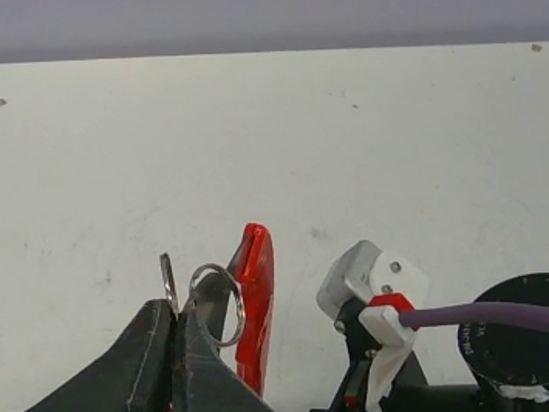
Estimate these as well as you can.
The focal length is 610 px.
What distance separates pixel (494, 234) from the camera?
599 millimeters
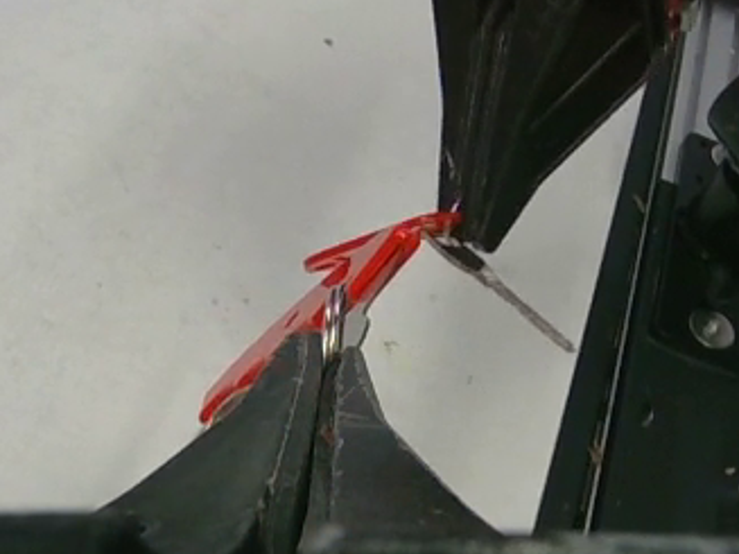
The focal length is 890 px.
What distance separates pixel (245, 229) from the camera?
538 millimeters
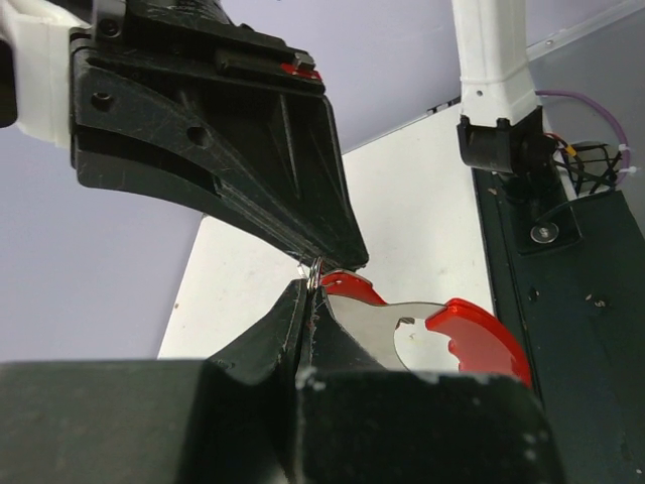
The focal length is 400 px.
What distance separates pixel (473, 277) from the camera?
513 millimeters
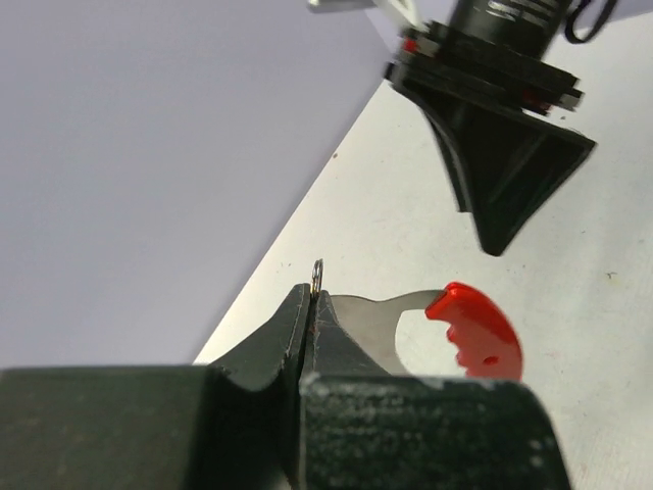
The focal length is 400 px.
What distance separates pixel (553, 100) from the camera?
195 millimeters
